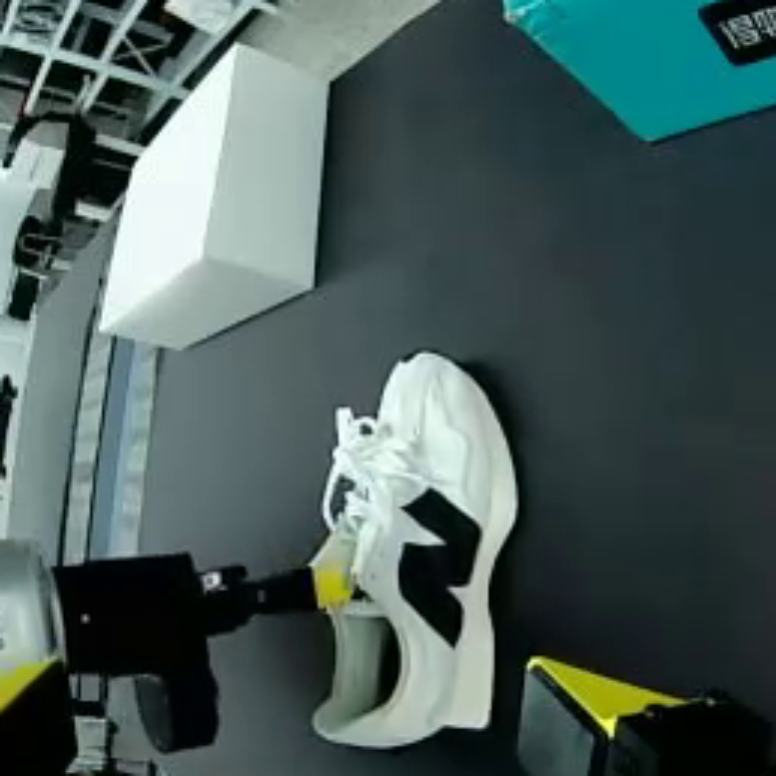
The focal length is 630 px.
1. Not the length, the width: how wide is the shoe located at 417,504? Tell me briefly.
11.5 cm, roughly.
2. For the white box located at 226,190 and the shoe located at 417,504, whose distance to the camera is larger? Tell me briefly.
I think the white box.
